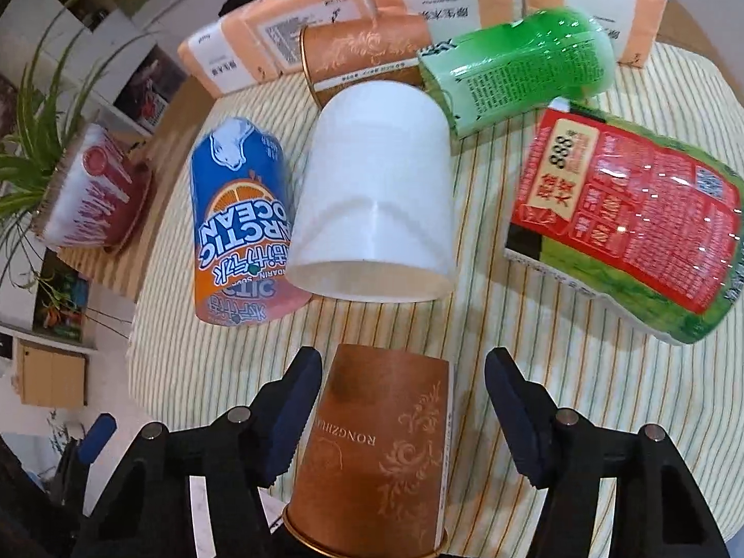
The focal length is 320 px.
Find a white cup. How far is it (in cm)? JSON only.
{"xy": [373, 236], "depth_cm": 10.7}
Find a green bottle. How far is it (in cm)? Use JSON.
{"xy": [487, 76], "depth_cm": 14.1}
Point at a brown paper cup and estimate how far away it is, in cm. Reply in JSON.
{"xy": [370, 488], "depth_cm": 9.2}
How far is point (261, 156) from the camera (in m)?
0.168
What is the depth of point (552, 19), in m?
0.127
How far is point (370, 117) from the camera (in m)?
0.124
